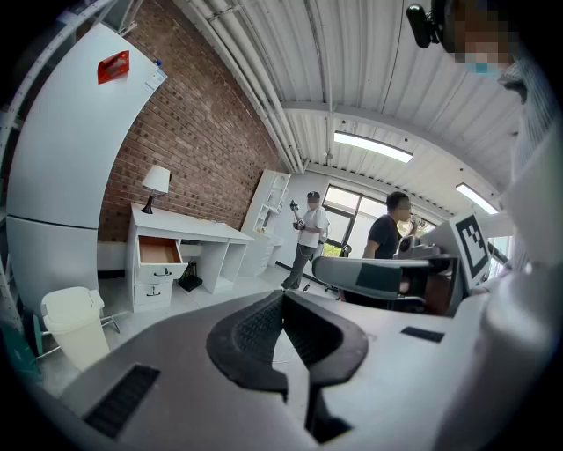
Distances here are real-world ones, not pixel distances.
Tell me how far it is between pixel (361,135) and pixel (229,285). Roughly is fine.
3.2 m
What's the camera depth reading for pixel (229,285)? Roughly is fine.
1.6 m
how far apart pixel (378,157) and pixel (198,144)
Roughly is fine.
3.1 m
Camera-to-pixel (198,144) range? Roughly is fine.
1.2 m
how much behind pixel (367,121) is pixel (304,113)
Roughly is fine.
0.3 m
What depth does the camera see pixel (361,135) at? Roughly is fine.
1.9 m
